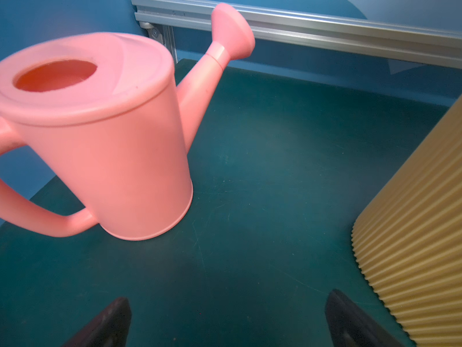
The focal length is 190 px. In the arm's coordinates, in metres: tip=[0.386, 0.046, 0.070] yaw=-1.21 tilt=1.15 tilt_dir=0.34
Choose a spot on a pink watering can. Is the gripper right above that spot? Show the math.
Pink watering can: pixel (85, 98)
Spot straight below the gripper: (218, 322)
Gap right in the image ≈ -0.067 m
Gap up in the image ≈ 0.071 m
Image right, in the arm's axes = (cos(yaw), sin(yaw)) = (cos(-1.21), sin(-1.21)) = (0.353, -0.936)
Image up, in the arm's axes = (-sin(yaw), cos(yaw)) = (0.936, 0.353)
Move = gap right × image right + gap up × image up = -0.067 × (0.353, -0.936) + 0.071 × (0.936, 0.353) = (0.043, 0.088) m
Goal = tip + move = (0.386, 0.046) + (0.043, 0.088) = (0.429, 0.134) m
Distance to move = √(0.043² + 0.088²) = 0.098 m
Lined up (within 0.02 m)? 0.098 ≥ 0.02, so no
